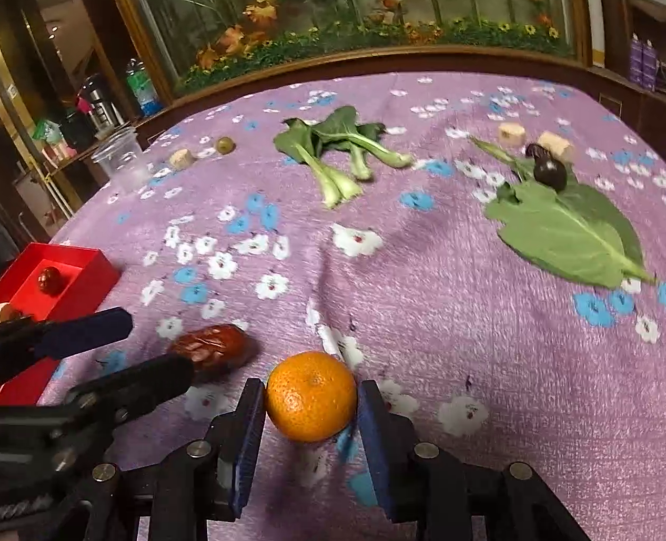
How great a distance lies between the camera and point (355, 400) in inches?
4.44

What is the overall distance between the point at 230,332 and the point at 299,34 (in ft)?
4.368

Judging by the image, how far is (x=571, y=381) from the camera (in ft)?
0.365

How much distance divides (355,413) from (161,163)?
19.32 inches

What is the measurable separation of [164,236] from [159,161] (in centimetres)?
27.0

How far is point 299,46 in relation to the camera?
1065 millimetres

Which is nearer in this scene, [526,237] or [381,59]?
[526,237]

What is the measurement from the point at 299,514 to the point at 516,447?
9.0 centimetres

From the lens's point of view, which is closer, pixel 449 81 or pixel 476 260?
pixel 476 260

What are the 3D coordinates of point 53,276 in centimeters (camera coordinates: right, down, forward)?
(-28.3, -0.3, 23.9)

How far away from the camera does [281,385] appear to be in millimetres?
107

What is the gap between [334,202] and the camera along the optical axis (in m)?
0.232

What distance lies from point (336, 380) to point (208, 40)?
4.947 ft

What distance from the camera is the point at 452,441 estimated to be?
109 mm

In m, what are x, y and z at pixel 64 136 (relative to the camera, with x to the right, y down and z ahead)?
(-1.408, -0.785, 1.182)

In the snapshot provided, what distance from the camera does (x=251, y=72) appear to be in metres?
1.130

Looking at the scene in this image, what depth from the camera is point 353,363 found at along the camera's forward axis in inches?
5.67

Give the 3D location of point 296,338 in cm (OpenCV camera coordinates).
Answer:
(-1.8, 3.4, 15.9)

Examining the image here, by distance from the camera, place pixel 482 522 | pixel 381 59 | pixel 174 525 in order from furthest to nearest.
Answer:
pixel 381 59 → pixel 482 522 → pixel 174 525

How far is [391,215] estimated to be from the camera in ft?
0.647

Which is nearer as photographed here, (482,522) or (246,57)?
(482,522)

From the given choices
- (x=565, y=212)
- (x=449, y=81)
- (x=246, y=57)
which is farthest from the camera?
(x=246, y=57)

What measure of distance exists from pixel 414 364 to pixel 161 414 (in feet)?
0.428
